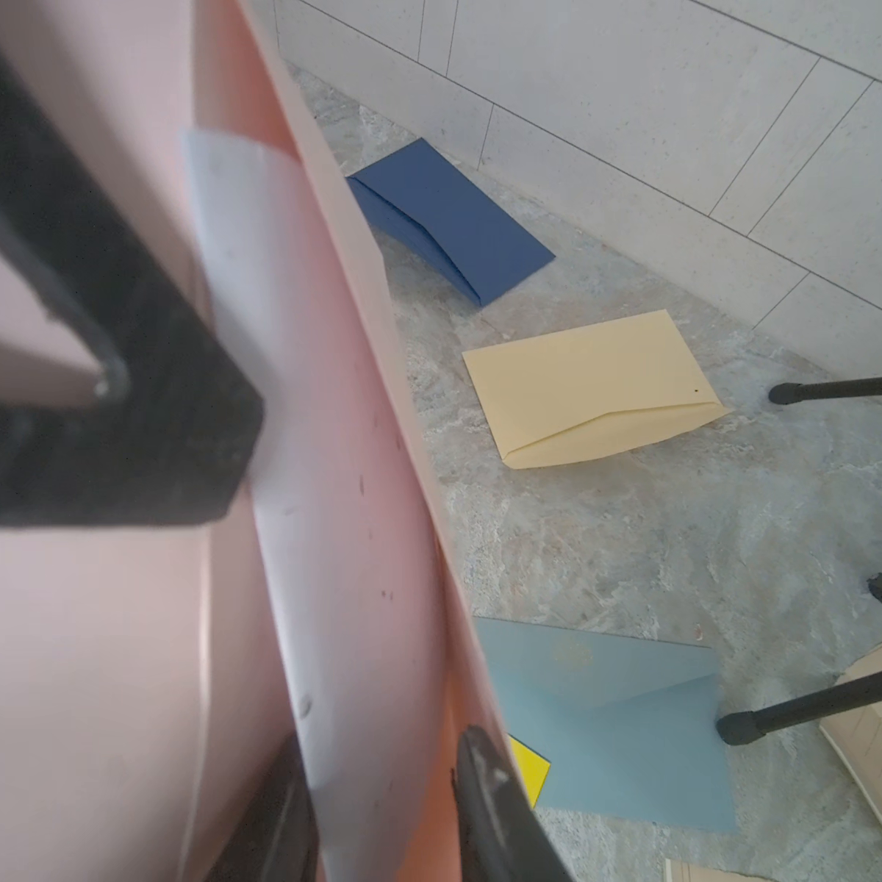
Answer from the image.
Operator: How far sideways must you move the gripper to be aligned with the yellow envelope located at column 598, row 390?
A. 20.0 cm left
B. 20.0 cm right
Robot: B. 20.0 cm right
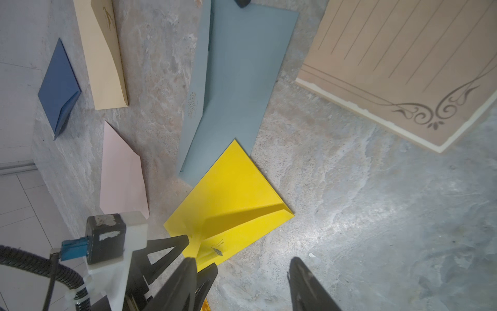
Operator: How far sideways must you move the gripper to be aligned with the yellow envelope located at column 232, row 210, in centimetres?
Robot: 1.4 cm left
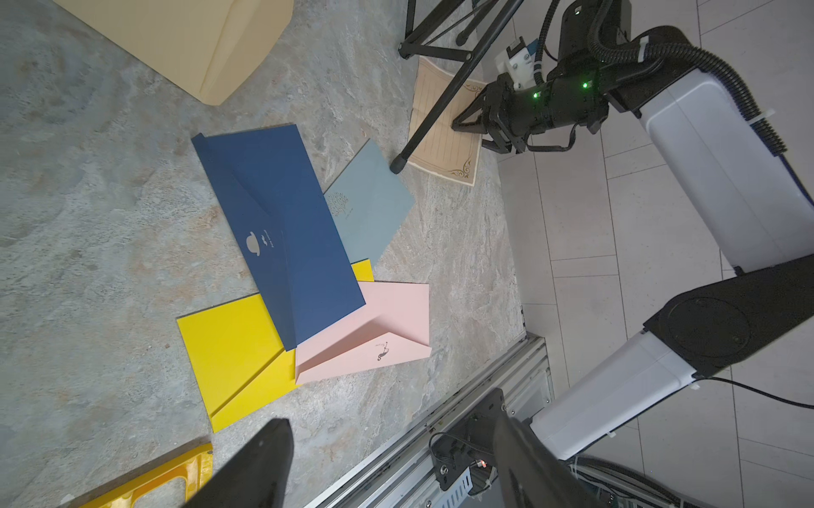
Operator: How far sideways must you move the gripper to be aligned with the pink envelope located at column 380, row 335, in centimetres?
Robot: 2.0 cm left
